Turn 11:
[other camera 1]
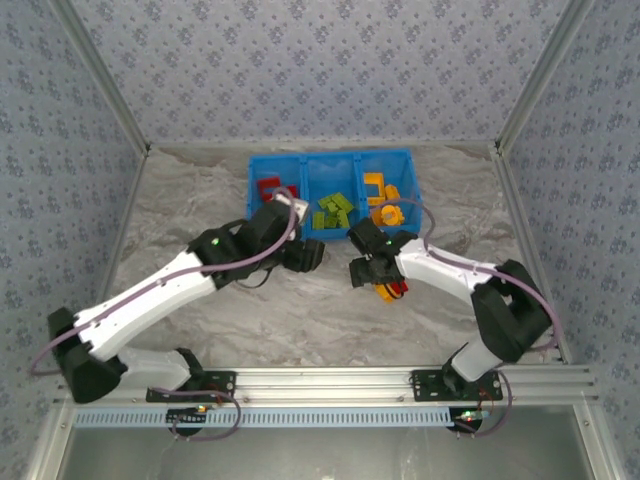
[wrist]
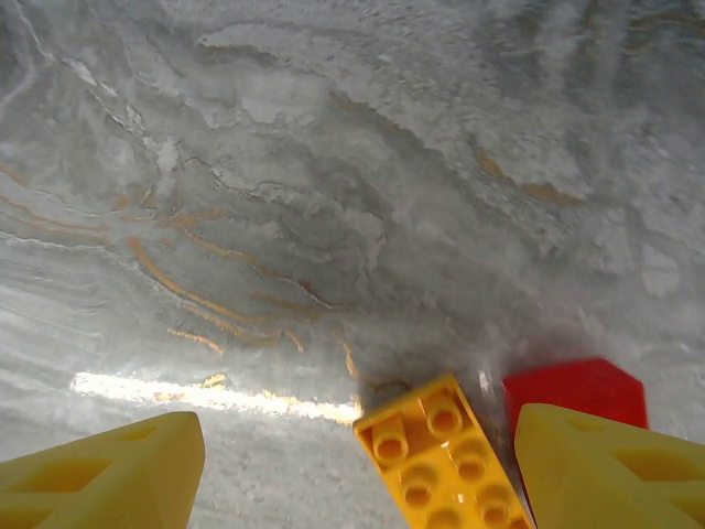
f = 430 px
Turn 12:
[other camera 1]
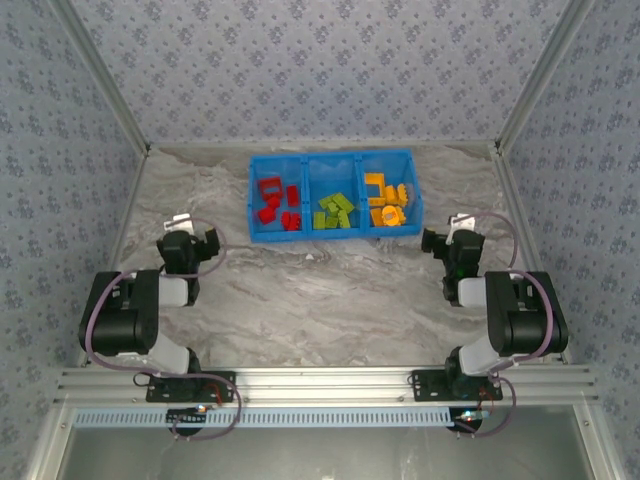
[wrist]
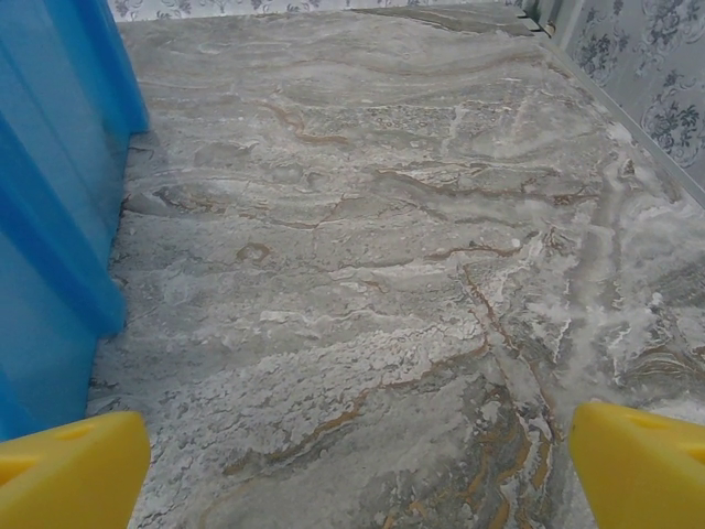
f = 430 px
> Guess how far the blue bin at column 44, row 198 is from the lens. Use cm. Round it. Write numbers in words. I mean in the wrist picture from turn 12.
Thirteen centimetres
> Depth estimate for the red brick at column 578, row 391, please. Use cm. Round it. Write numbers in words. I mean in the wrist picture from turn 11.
Twelve centimetres
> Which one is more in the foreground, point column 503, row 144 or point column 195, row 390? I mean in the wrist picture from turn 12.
Point column 195, row 390
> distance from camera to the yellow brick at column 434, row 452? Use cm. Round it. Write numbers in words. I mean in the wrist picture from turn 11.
Twelve centimetres
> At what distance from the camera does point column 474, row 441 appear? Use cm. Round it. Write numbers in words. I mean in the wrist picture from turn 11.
Twelve centimetres
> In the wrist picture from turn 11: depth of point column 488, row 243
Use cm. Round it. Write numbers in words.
Thirteen centimetres
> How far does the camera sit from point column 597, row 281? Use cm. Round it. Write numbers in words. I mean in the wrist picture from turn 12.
Nineteen centimetres
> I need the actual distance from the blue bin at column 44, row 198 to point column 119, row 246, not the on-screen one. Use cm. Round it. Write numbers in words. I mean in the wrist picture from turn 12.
Seven centimetres
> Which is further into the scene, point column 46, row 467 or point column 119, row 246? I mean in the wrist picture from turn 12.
Point column 119, row 246
